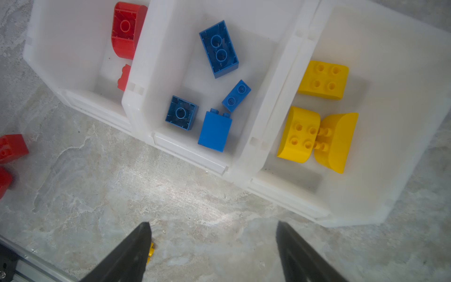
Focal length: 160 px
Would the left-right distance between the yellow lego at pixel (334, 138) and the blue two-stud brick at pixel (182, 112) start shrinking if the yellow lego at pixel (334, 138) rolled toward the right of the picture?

No.

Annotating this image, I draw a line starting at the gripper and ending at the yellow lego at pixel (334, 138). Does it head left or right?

Right.

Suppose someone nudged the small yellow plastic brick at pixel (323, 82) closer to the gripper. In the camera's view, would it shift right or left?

Left.

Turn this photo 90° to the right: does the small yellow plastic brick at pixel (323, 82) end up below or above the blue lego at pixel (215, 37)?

Below.

